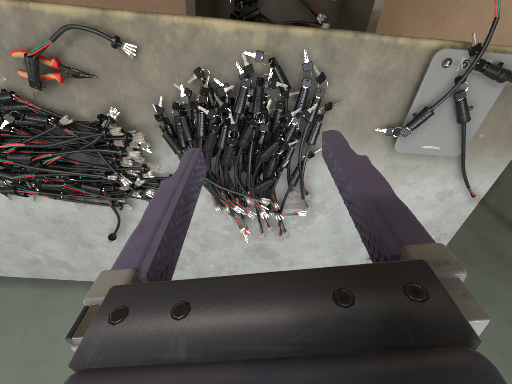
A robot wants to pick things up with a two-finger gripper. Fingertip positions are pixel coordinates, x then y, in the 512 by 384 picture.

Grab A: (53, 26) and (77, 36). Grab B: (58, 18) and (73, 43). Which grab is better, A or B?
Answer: B

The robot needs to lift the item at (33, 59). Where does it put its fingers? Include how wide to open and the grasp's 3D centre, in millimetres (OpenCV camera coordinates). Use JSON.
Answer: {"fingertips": [[50, 34], [82, 82]], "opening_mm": 90, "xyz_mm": [-378, -266, 506]}

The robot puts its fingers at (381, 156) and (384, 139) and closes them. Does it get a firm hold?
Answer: No

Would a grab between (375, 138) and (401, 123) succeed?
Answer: No

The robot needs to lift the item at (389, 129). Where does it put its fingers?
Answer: [[384, 140], [389, 118]]

